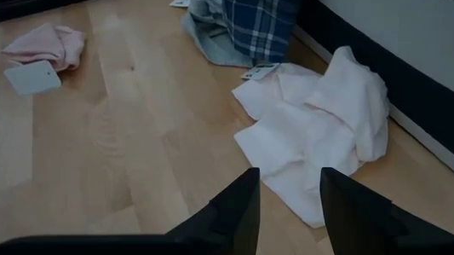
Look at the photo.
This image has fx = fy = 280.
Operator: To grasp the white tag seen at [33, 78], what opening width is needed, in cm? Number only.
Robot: 3.5
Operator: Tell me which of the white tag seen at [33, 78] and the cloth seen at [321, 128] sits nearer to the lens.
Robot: cloth
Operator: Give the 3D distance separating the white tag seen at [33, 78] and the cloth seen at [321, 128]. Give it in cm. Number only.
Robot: 35.9
